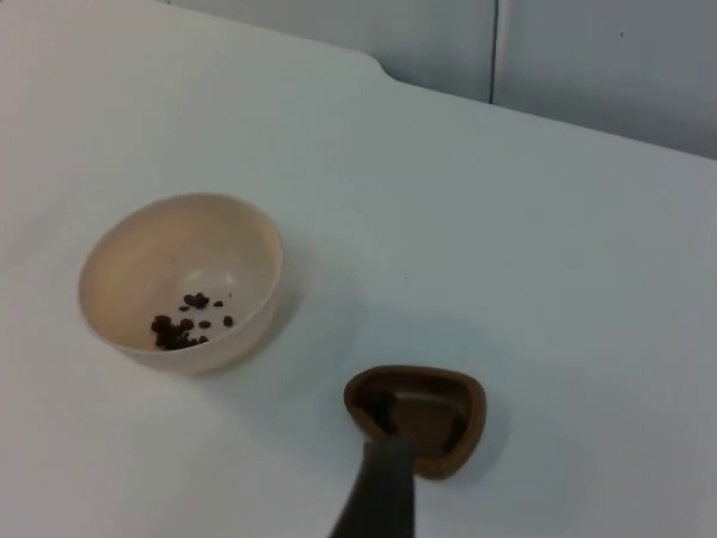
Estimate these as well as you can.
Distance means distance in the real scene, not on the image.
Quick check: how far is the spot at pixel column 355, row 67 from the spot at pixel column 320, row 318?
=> Roughly 12 inches.
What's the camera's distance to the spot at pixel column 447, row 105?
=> Roughly 27 inches.
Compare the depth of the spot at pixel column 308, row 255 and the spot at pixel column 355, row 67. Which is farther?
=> The spot at pixel column 355, row 67.
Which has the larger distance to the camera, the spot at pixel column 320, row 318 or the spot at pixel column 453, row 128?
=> The spot at pixel column 453, row 128.
